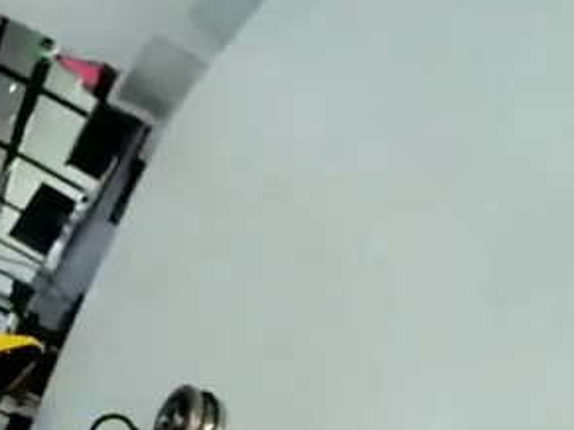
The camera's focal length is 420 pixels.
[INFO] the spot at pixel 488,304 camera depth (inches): 4.8
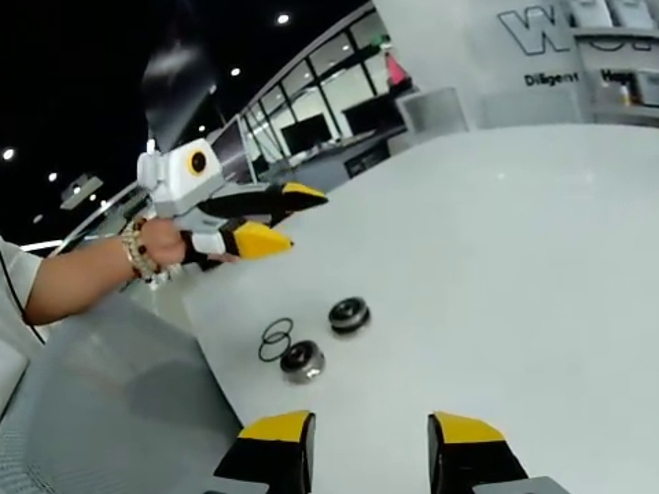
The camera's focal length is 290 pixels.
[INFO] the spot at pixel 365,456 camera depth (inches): 6.2
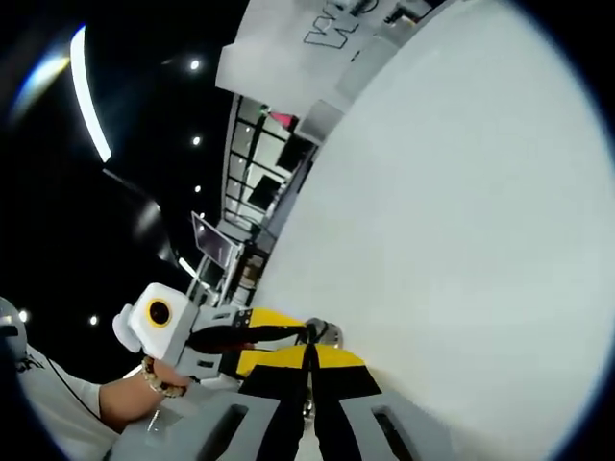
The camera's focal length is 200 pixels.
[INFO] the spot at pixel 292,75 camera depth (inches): 70.0
